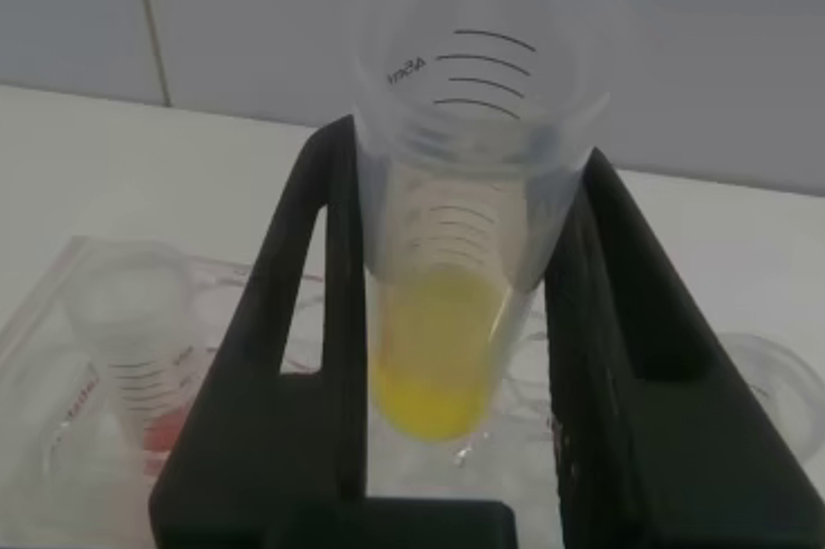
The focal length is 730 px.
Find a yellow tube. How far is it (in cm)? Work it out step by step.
Pixel: (467, 196)
Edges: (359, 185), (577, 185)
Span in the image = 577 − 359 = 218 px
Physical span ≈ 3.1 cm
Distance = focal length × physical span / span in the image = 730 × 3.1 / 218 = 10.4 cm
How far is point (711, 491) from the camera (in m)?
0.066
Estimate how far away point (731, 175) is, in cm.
40.0
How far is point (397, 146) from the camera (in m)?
0.094
